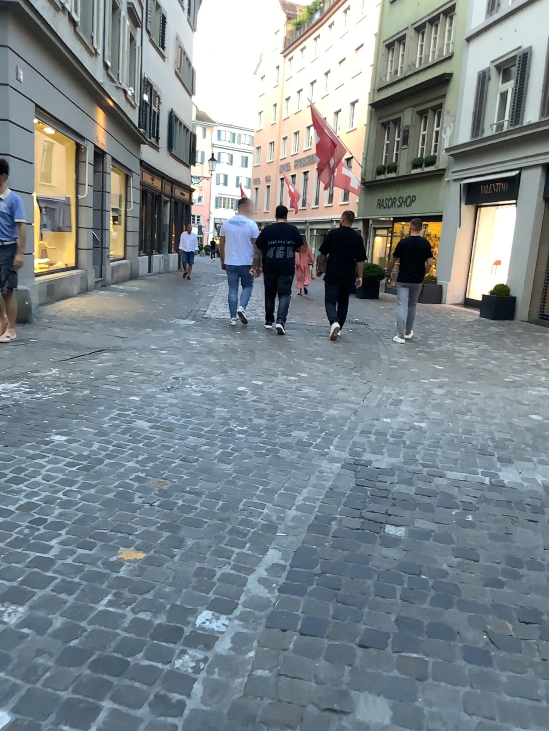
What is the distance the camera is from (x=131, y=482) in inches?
120

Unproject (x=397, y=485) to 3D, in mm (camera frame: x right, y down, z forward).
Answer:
(678, 700, 3322)

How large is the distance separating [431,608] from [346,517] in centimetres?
79

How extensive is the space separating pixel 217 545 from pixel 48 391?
2461 millimetres

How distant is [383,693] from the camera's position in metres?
1.74

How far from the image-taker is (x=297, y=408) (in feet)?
15.4

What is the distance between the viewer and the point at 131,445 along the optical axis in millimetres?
3559

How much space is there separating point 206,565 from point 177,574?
13 cm

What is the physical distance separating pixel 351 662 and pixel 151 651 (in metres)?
0.61

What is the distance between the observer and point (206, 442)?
3.75m

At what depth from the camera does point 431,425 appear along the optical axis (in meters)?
4.47

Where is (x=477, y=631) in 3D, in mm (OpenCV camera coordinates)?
(688, 924, 2049)

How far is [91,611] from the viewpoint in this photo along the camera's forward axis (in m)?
1.99

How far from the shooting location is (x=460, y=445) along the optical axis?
4.06 metres

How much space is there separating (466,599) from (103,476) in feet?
5.94

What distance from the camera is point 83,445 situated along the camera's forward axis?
3477mm

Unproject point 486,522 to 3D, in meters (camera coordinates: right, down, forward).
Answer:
(1.02, 0.79, 2.90)

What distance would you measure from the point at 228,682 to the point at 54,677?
0.49 meters
